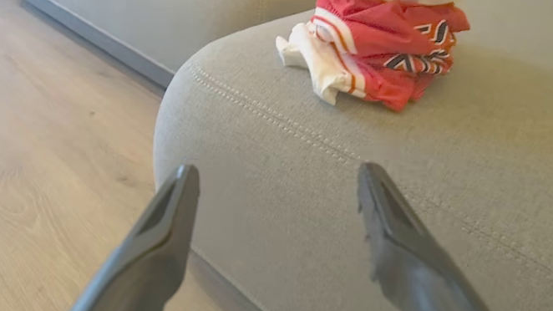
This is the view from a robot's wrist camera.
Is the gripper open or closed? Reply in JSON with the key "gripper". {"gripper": "open"}
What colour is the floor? light wood brown
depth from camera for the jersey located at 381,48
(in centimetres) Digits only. 35.1
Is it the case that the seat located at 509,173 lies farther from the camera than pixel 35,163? no
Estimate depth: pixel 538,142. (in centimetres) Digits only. 34.0
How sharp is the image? The image is somewhat soft and blurry, with little fine detail.
